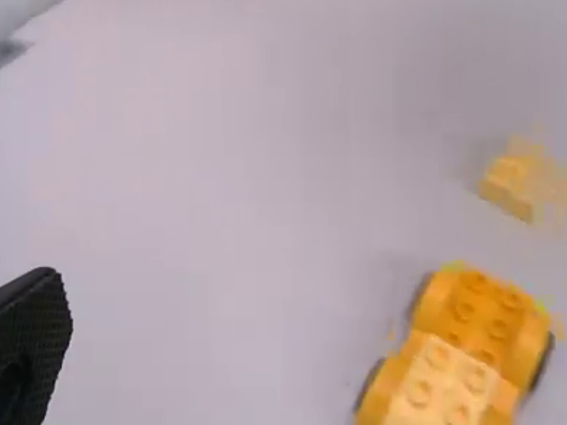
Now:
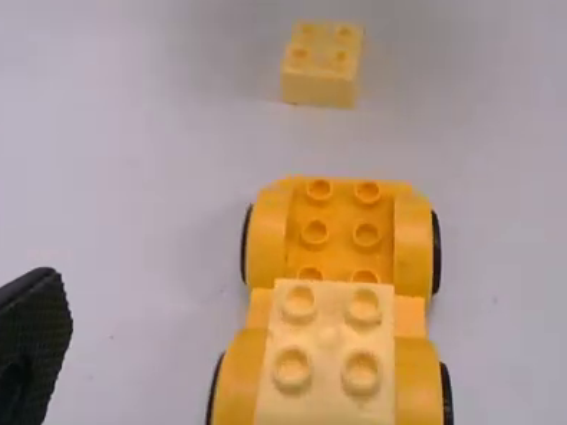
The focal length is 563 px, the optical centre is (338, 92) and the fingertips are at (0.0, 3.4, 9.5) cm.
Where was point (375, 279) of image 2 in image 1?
[493, 361]
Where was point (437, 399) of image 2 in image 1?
out of view
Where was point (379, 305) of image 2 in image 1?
[485, 381]
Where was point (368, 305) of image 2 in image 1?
[479, 378]
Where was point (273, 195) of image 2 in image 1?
[447, 272]
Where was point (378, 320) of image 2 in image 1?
[481, 390]
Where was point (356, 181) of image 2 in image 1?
[506, 287]
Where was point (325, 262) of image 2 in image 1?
[465, 333]
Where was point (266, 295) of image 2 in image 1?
[420, 337]
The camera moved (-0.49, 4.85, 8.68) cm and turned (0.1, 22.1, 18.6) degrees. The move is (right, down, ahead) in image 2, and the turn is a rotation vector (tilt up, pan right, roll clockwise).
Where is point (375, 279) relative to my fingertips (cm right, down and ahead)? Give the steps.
Same point in image 1: (493, 361)
Lens distortion: small
With the camera's turn undone = (493, 361) rotated by (-0.1, -22.1, -18.6) degrees = (349, 321)
Parallax in y = 321 - 279 = 42 px
Pixels from centre = 321 - 92 = 229 px
Depth = (focal length * move down - pixels from centre * move ahead) / parallax = (563 * 4.85 - 229 * 8.68) / 42 = (2730.55 - 1987.72) / 42 = 742.83 / 42 = 17.7 cm
Right of the camera = (x - centre x) * depth / focal length = (375 - 338) * 17.7 / 563 = 1.2 cm
Down from the camera = (y - centre y) * depth / focal length = (279 - 92) * 17.7 / 563 = 5.9 cm
From the fingertips = (right, down, depth) - fingertips = (1.2, 5.9, 17.7) - (0.0, 3.4, 9.5) = (1.2, 2.5, 8.2) cm
Between the fingers? no
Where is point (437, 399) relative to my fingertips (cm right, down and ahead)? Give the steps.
Same point in image 1: out of view, so can't triangulate
Depth: about 13.5 cm
Right of the camera = (x - centre x) * depth / focal length = (437 - 338) * 13.5 / 563 = 2.4 cm
Down from the camera = (y - centre y) * depth / focal length = (399 - 92) * 13.5 / 563 = 7.4 cm
From the fingertips = (right, down, depth) - fingertips = (2.4, 7.4, 13.5) - (0.0, 3.4, 9.5) = (2.4, 4.0, 4.0) cm
Between the fingers? no
